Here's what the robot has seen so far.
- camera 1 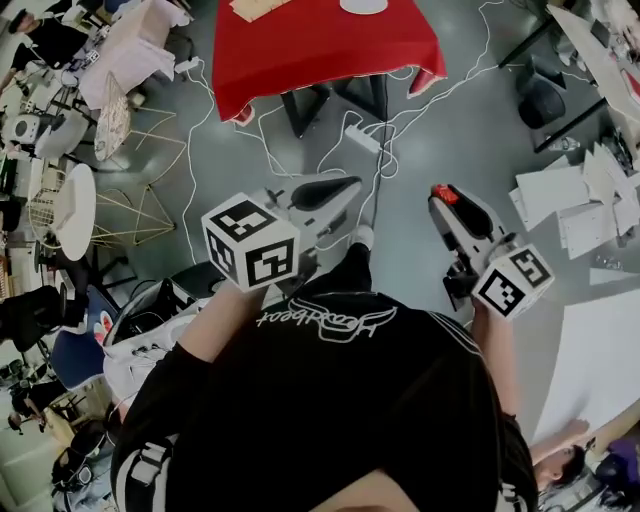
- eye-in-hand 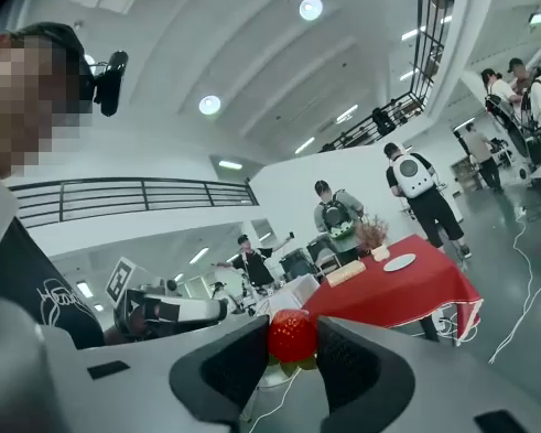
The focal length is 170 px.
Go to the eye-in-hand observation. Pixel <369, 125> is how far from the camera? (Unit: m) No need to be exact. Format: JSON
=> {"result_m": 4.5}
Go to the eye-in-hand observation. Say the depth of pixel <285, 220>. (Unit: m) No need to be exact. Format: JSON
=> {"result_m": 4.6}
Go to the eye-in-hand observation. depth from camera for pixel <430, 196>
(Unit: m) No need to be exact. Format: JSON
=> {"result_m": 1.3}
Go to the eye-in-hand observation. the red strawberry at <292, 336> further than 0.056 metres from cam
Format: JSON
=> {"result": true}
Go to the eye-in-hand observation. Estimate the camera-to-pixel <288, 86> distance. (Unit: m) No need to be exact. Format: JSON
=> {"result_m": 5.1}
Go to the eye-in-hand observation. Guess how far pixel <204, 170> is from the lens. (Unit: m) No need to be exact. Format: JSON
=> {"result_m": 4.6}
